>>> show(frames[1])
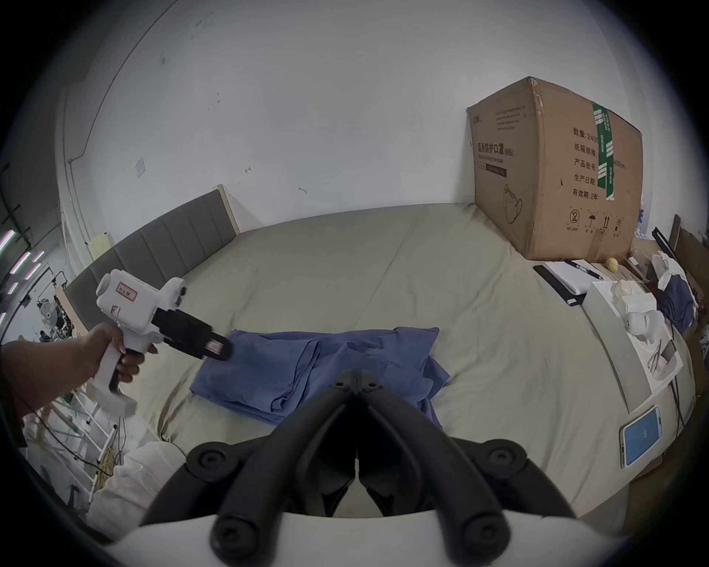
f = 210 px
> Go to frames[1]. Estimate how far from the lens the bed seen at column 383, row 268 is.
approximately 54 centimeters
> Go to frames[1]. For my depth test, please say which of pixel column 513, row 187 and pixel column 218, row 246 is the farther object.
pixel column 218, row 246
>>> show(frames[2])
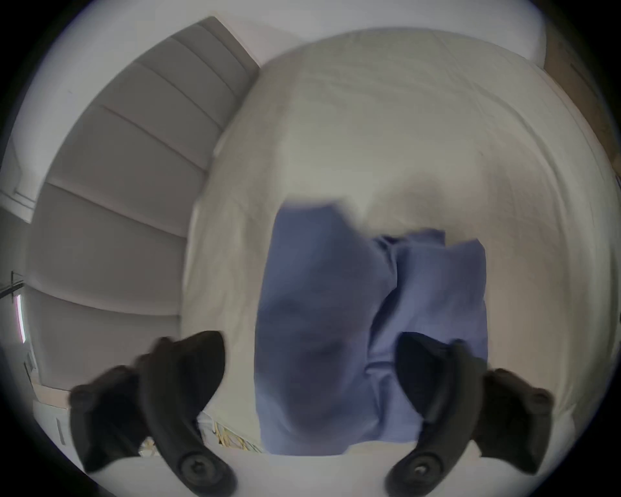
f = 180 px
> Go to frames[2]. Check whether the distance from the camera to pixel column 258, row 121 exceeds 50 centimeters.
nope
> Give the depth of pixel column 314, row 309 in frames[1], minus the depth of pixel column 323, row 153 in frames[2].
22 centimeters
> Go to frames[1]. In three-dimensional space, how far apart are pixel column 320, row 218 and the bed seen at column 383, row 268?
approximately 69 centimeters
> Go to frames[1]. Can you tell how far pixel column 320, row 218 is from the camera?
approximately 109 centimeters
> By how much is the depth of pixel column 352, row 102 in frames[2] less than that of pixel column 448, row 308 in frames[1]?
13 centimeters
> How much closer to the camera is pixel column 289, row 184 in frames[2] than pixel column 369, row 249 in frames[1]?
40 centimeters
